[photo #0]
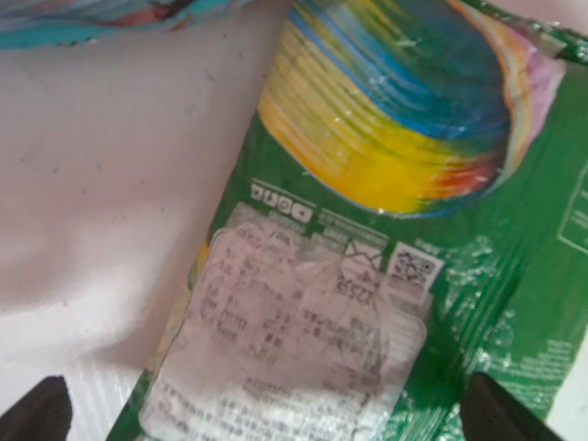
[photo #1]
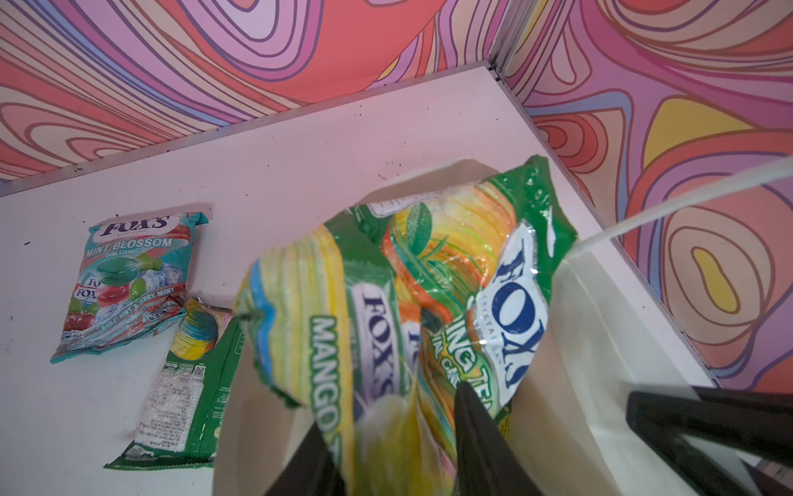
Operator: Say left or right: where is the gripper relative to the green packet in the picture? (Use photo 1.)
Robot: Right.
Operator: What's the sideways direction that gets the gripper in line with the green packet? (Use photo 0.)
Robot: Right.
